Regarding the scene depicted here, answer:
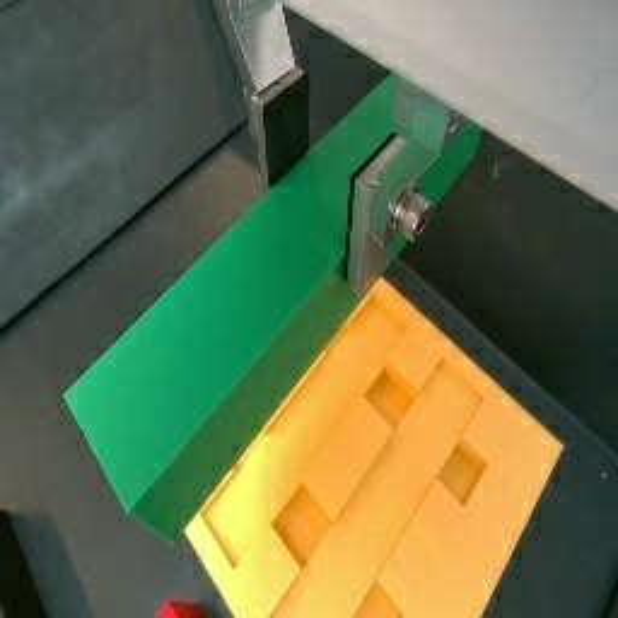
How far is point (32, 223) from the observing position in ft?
1.368

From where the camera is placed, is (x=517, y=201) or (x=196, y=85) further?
(x=196, y=85)

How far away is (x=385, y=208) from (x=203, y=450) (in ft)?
0.260

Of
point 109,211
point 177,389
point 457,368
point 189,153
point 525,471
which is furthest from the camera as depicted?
point 189,153

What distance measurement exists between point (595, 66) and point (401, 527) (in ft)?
0.876

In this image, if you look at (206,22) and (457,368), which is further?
(206,22)

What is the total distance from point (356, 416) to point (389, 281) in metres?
0.152

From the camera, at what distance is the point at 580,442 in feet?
1.087

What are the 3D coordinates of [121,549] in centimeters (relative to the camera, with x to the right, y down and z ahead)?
(-15.3, 15.4, 31.7)

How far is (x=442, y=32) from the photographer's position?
0.065 metres

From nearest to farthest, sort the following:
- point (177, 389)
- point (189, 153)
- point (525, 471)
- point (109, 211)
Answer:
point (177, 389) < point (525, 471) < point (109, 211) < point (189, 153)

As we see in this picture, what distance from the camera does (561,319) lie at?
308 millimetres

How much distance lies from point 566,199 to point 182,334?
276 millimetres

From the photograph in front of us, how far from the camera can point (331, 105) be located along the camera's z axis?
0.415m

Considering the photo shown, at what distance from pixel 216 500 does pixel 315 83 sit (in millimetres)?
337

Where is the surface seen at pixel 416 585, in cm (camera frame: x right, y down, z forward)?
(7.6, 13.8, 24.9)

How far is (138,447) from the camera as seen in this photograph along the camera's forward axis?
0.355ft

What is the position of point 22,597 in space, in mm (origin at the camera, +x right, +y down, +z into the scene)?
(-216, 168, 290)

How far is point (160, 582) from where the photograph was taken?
30.6cm

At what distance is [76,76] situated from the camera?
43.1 centimetres

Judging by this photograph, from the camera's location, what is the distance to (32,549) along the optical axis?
321 mm

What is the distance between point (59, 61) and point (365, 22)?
0.483 m

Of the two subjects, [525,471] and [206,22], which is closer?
[525,471]
